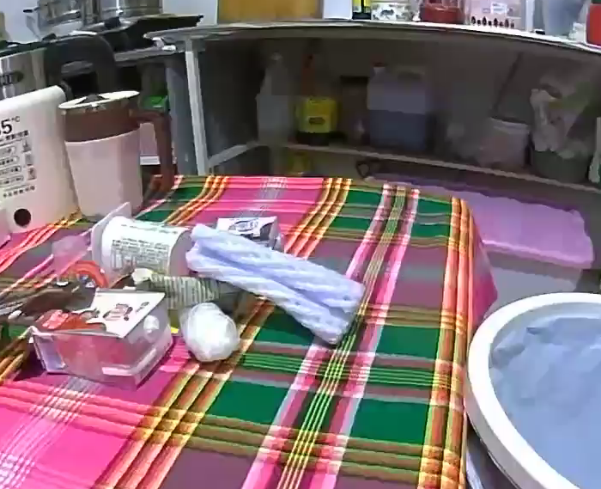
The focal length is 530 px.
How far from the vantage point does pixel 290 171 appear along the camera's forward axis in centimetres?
152.2

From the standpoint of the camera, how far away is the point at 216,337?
11.39 inches

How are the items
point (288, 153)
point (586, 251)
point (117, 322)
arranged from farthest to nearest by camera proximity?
point (288, 153)
point (586, 251)
point (117, 322)

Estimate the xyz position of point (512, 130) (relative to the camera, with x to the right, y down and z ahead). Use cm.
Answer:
(49.9, -29.7, 118.6)

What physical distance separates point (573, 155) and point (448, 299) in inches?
38.54

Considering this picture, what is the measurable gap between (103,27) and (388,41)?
0.70 m

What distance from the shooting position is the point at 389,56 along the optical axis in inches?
51.78

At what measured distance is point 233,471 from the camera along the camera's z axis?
22.1 centimetres

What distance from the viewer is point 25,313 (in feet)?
0.98

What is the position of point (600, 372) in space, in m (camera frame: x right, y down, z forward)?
(0.233, 0.084, 0.353)

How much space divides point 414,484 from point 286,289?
141 millimetres

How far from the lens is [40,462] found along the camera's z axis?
0.22 meters

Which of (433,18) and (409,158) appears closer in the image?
(433,18)

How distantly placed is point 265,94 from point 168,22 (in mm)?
323

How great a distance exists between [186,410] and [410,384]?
12.2 cm

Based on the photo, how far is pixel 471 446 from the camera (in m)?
0.26

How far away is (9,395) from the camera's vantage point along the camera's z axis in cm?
27.4

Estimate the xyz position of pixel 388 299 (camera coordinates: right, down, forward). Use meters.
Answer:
(0.061, 0.037, 0.366)

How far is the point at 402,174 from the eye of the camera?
1.36 m

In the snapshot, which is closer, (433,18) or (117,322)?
(117,322)

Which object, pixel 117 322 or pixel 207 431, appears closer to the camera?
pixel 207 431

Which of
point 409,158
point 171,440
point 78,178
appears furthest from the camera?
point 409,158

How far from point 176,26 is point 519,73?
89.2cm
